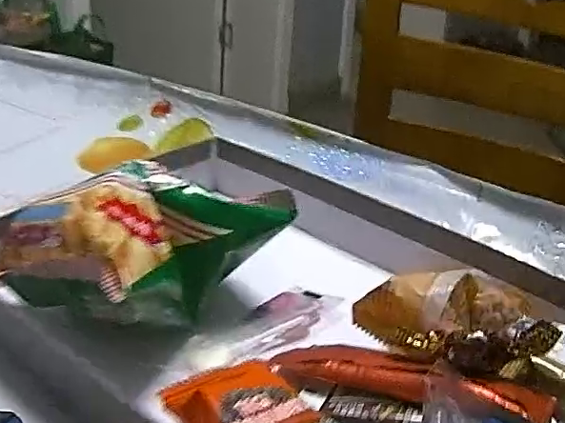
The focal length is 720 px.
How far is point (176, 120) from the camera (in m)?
0.532
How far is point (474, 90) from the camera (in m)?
0.886
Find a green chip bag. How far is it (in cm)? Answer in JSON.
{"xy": [134, 246], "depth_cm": 28.4}
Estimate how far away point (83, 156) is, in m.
0.511
